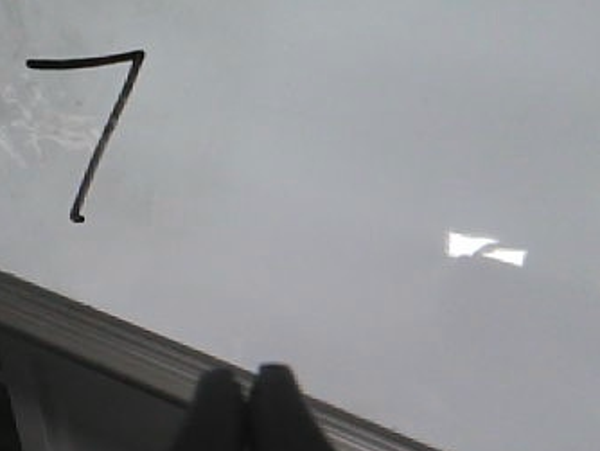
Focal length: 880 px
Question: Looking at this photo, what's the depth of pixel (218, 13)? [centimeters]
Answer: 29.4

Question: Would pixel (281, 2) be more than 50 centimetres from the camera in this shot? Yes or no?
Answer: No

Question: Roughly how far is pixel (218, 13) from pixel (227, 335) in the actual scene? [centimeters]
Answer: 10.9

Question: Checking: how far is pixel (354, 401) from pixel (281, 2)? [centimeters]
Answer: 13.1

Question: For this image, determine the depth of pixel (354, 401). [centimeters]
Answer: 28.4

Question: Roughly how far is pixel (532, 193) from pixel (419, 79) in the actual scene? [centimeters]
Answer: 4.9

